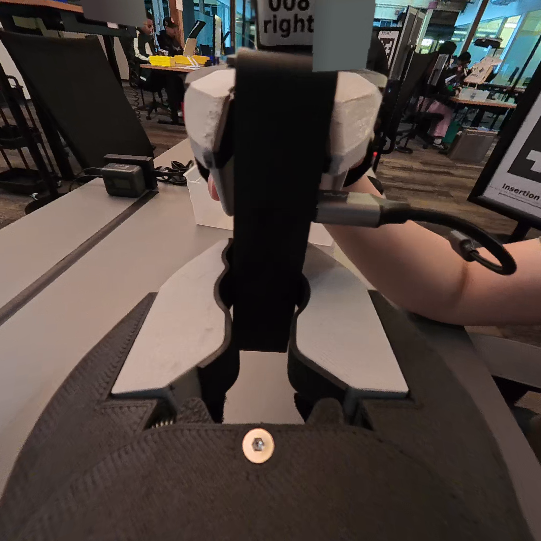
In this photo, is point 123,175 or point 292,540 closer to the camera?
point 292,540

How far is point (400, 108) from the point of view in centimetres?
181.7

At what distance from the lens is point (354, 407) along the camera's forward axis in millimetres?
64

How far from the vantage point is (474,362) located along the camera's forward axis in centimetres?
33.3

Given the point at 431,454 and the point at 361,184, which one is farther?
the point at 361,184

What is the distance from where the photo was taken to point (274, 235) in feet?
0.271

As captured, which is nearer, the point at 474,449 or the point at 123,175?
the point at 474,449

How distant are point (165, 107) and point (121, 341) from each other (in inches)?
206.99

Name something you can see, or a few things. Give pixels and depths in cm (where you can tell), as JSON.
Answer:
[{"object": "white box", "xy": [206, 205]}, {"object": "grey USB plug", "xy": [347, 209], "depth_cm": 8.6}, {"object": "long black USB hub", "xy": [272, 184], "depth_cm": 7.3}, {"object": "black cable", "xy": [447, 222]}, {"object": "grey table", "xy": [35, 270], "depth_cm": 38.5}]

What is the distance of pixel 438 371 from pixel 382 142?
2157 mm

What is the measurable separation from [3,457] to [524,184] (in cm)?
95.1

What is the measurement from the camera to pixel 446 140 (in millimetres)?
3984

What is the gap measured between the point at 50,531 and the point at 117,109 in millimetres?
1204

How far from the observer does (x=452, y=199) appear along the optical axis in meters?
2.591

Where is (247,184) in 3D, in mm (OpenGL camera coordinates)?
(-7, 24, -73)

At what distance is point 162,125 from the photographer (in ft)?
12.657

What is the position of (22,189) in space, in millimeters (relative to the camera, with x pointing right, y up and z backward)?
(-1804, 596, -1870)

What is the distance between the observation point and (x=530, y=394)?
900mm
